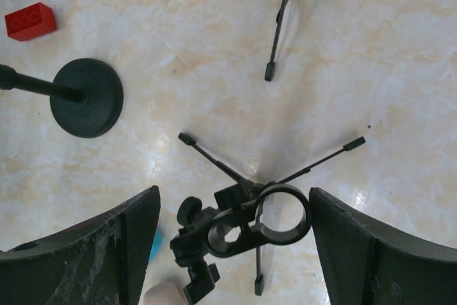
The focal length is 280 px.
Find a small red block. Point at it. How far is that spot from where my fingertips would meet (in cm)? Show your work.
Where the fingertips would meet: at (234, 192), depth ≈ 14.9 cm
Small red block: at (30, 22), depth ≈ 38.2 cm
Forward = object depth − fingertip depth = 38.2 − 14.9 = 23.3 cm
Right of the fingertips ≈ -29.3 cm
Down from the fingertips ≈ -20.6 cm
Total distance = √(forward² + right² + down²) = √(23.3² + (-29.3)² + (-20.6)²) = 42.7 cm
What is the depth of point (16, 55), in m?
0.41
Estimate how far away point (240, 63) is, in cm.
33.8
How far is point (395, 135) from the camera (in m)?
0.30
